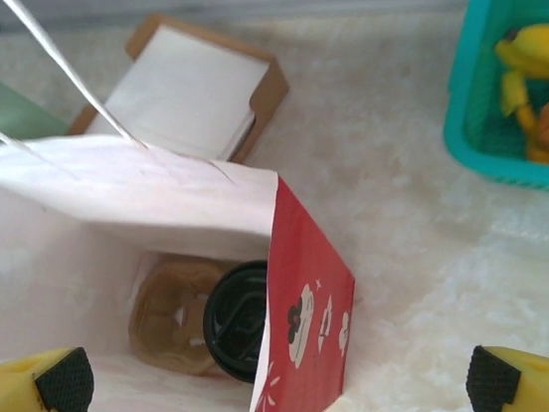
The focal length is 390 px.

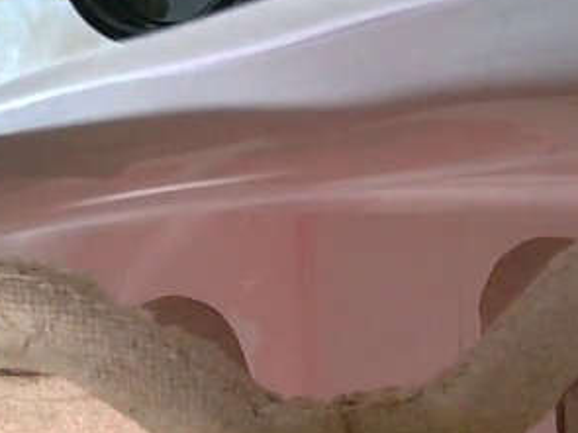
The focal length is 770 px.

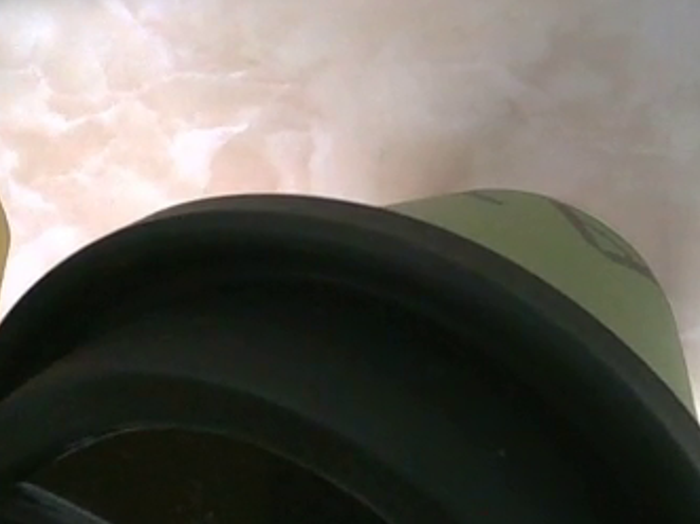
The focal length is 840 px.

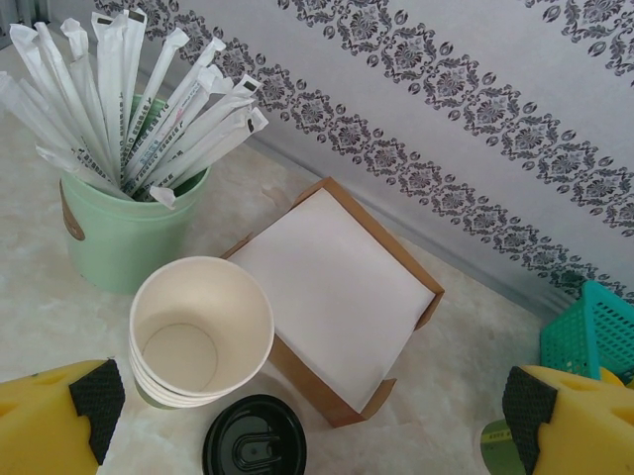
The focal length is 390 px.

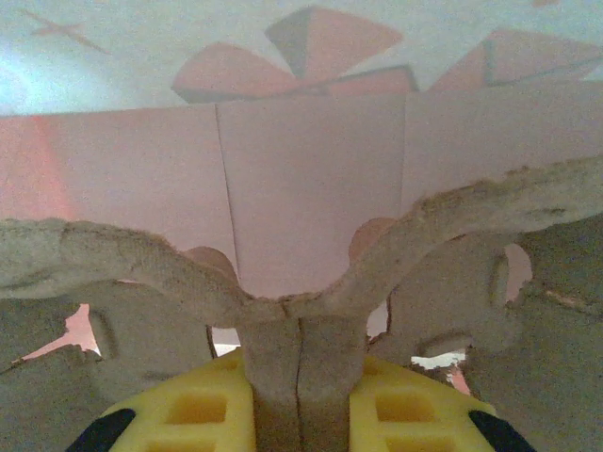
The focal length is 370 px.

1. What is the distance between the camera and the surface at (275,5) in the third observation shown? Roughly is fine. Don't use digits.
nineteen centimetres
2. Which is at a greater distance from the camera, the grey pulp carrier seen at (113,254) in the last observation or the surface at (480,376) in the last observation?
the surface at (480,376) in the last observation
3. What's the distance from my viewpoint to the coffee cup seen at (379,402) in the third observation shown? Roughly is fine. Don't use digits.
six centimetres
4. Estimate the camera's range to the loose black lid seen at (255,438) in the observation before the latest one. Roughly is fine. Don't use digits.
thirty-four centimetres
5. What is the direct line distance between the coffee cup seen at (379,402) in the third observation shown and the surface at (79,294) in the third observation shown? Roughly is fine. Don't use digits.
four centimetres
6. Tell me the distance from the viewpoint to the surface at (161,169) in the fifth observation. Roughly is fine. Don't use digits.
fourteen centimetres
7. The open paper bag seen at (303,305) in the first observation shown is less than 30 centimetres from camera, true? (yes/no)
yes
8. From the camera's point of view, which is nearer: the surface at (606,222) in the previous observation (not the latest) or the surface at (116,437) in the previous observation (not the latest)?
the surface at (116,437) in the previous observation (not the latest)
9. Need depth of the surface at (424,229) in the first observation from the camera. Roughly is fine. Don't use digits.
thirty-eight centimetres
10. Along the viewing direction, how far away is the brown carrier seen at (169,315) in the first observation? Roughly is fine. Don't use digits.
forty-two centimetres
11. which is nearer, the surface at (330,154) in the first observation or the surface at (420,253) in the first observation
the surface at (420,253) in the first observation
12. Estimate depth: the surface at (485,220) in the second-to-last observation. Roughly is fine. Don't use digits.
fifty-eight centimetres
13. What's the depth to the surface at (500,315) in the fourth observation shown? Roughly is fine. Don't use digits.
fifty-nine centimetres
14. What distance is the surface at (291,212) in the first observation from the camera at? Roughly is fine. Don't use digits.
seventeen centimetres
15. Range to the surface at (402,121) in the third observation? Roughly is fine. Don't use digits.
eighteen centimetres
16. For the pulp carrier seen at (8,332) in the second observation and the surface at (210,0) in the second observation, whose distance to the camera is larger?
the surface at (210,0) in the second observation
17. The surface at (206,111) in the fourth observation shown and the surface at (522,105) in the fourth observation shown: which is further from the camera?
the surface at (522,105) in the fourth observation shown
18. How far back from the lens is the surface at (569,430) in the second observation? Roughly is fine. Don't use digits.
eight centimetres
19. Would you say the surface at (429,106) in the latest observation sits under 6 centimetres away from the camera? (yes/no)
no
